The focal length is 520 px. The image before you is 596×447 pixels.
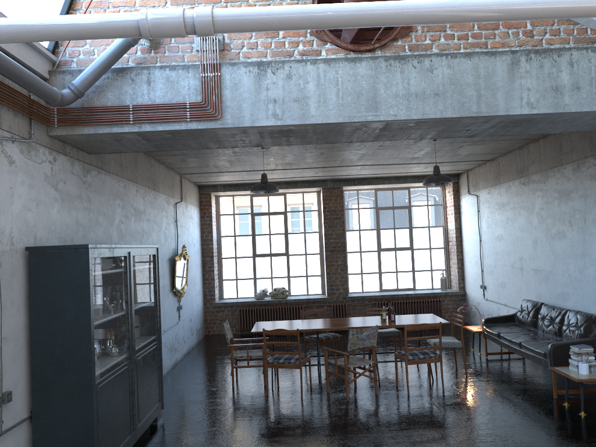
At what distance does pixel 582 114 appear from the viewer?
5.38 metres

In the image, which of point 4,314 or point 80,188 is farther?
point 80,188

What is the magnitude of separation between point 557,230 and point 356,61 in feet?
17.3

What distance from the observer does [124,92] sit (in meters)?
5.24

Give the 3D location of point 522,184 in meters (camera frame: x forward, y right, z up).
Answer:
(9.81, 4.26, 0.75)

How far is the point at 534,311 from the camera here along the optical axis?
874cm

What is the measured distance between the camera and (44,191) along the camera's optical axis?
16.8 feet

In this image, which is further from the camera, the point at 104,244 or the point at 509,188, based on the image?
the point at 509,188

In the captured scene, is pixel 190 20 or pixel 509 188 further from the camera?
pixel 509 188

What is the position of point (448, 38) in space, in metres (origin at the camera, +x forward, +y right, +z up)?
(5.39, 1.57, 1.94)

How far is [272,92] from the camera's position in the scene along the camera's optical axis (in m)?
5.25

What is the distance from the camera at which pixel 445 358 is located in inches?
374

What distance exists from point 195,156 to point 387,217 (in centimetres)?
669

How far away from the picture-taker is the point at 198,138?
5671mm

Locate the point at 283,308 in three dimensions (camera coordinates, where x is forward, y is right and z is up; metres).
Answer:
(13.22, -0.37, -2.18)

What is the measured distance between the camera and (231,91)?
525cm

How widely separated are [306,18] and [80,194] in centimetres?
472

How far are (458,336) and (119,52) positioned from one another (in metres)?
9.44

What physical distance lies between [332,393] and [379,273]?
6970 mm

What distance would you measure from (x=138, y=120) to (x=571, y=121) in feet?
15.3

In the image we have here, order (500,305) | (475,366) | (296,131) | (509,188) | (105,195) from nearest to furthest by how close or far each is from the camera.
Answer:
1. (296,131)
2. (105,195)
3. (475,366)
4. (509,188)
5. (500,305)

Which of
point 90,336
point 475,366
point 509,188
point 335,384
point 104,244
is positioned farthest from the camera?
point 509,188

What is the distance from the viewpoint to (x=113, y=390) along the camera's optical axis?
202 inches
